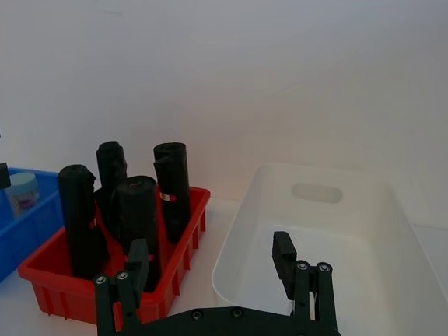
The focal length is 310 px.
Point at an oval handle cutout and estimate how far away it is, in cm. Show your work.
Pixel: (306, 191)
Edges: (291, 189), (342, 196)
Size in the image = √((342 − 291)² + (196 − 189)²) = 51 px
True size ≈ 7.7 cm
Distance = focal length × true size ÷ size in the image = 310 × 7.7 ÷ 51 = 46.8 cm
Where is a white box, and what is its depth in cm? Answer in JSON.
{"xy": [343, 218], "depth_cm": 48.5}
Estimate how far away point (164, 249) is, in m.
0.47
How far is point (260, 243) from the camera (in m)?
0.48
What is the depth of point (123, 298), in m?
0.13
